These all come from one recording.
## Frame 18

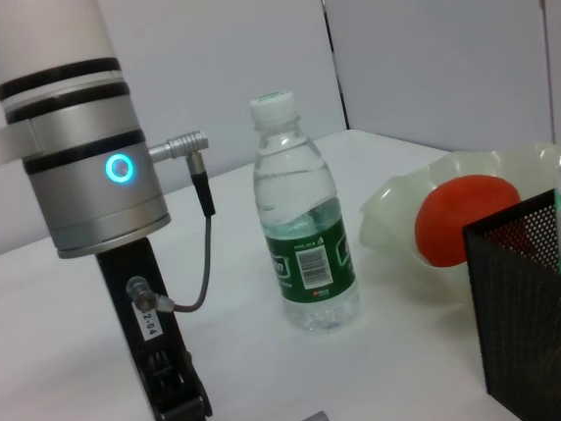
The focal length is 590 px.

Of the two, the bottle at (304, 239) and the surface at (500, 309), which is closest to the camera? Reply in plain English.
Of the bottle at (304, 239) and the surface at (500, 309), the lower depth value goes to the surface at (500, 309).
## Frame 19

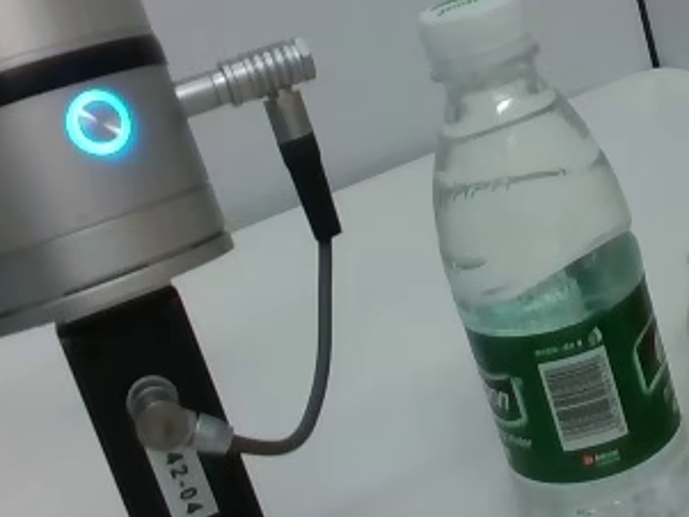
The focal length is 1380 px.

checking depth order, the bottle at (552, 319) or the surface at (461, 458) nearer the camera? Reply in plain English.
Looking at the bottle at (552, 319) and the surface at (461, 458), what sits nearer the lens is the bottle at (552, 319).
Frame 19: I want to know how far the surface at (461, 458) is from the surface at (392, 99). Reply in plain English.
The 3D distance between the surface at (461, 458) and the surface at (392, 99) comes to 427 mm.
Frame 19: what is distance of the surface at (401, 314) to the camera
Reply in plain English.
Seen from the camera, the surface at (401, 314) lies at a depth of 680 mm.
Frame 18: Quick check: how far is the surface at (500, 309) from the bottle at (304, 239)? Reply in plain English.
A straight line from the surface at (500, 309) to the bottle at (304, 239) would be 150 mm long.
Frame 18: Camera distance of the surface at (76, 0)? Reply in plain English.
The surface at (76, 0) lies at roughly 273 mm from the camera.
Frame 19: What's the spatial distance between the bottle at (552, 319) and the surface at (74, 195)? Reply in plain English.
The bottle at (552, 319) and the surface at (74, 195) are 176 mm apart.
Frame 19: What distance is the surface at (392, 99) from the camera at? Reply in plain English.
Looking through the camera, the surface at (392, 99) is about 913 mm away.
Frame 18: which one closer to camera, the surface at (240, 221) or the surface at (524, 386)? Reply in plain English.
Depth-wise, of the surface at (240, 221) and the surface at (524, 386), the nearer is the surface at (524, 386).
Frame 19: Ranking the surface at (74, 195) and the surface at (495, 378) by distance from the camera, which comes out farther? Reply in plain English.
Comparing the surface at (74, 195) with the surface at (495, 378), the object at greater depth is the surface at (495, 378).
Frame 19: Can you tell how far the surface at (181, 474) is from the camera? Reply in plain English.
The surface at (181, 474) is at a depth of 290 mm.
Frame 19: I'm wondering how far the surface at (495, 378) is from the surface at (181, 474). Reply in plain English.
The direct distance between the surface at (181, 474) and the surface at (495, 378) works out to 155 mm.
